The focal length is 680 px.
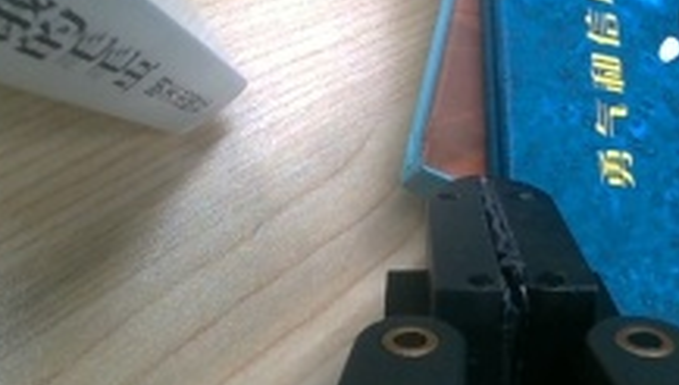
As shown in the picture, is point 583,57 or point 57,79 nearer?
point 57,79

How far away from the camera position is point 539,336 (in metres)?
0.076

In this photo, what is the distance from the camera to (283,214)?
12.8 cm

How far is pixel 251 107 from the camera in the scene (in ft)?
0.433

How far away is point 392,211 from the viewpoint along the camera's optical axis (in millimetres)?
134

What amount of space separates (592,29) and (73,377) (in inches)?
4.25

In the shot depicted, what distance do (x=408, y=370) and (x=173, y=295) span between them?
0.061m

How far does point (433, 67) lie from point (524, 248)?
52mm

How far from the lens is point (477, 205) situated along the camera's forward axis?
4.00 inches

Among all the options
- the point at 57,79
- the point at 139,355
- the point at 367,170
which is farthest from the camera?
the point at 367,170

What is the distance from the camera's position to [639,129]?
12.1 centimetres

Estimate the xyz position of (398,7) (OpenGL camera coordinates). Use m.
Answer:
(0.013, 0.040, -0.148)

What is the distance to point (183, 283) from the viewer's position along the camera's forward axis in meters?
0.119

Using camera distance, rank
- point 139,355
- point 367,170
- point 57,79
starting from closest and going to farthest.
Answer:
point 57,79, point 139,355, point 367,170

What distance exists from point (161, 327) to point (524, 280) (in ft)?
0.215

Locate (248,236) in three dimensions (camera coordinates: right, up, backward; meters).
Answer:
(-0.016, -0.008, -0.125)

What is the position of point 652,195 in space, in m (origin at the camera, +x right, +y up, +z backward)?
(0.057, 0.000, -0.117)

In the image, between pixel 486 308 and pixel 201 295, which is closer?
pixel 486 308

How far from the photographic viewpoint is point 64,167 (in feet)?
0.392

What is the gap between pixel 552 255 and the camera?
0.265ft

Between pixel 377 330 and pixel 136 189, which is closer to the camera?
pixel 377 330

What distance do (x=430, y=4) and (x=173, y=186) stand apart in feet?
0.225
